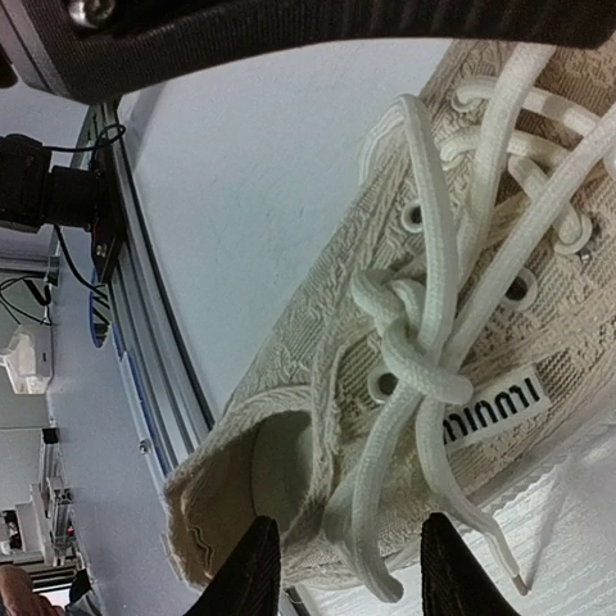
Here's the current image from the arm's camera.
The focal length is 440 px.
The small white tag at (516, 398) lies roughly 0.05 m from the fingertips.
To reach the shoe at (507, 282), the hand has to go right.
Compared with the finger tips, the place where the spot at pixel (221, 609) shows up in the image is lower.
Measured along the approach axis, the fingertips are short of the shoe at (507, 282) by 0.01 m.
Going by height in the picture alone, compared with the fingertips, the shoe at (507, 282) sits higher.
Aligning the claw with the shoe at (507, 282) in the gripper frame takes 0.03 m right and 0.06 m up.
